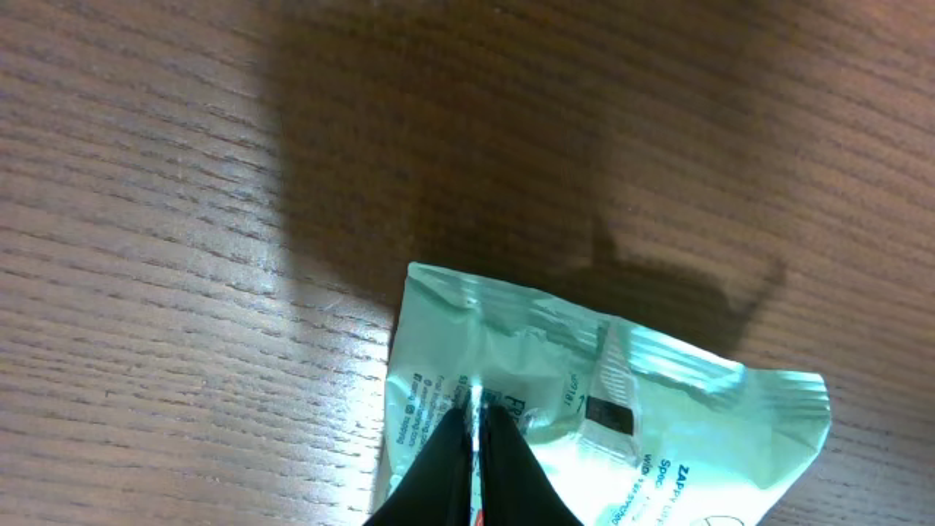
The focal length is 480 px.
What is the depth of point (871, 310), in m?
0.110
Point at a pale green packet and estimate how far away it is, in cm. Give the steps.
Location: (677, 436)
Edge pixels: (388, 382), (829, 426)
Span in pixels = sqrt((829 - 388)^2 + (426 - 382)^2) = 443 px
Physical span: about 9.1 cm
Depth = focal length * physical span / span in pixels = 480 * 9.1 / 443 = 9.9 cm
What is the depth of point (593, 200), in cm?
9.3
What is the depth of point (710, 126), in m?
0.089
